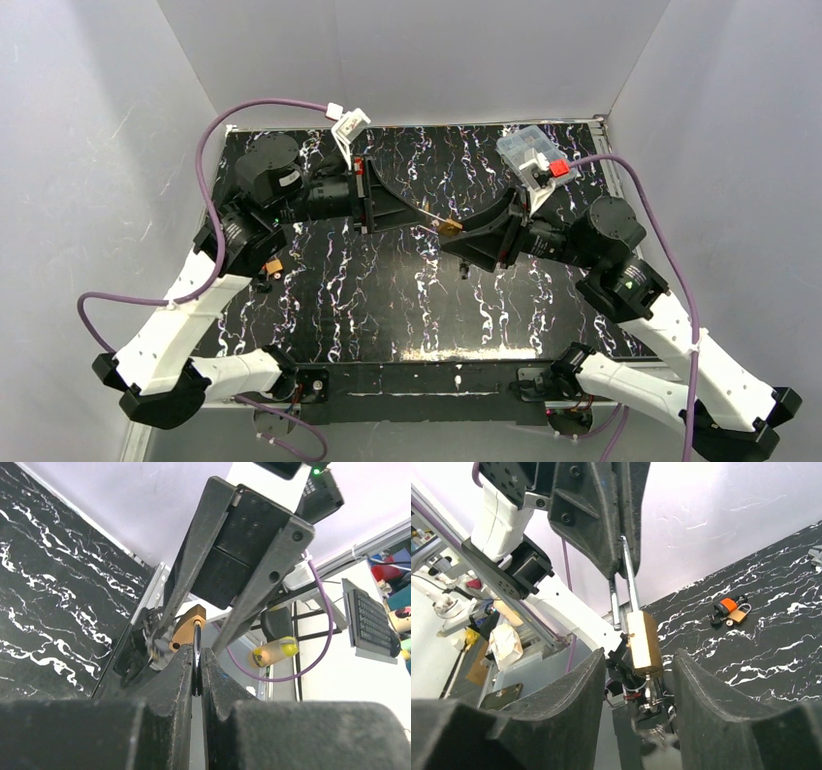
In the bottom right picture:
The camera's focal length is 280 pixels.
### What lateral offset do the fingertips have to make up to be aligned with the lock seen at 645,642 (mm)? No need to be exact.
Right: 9 mm.

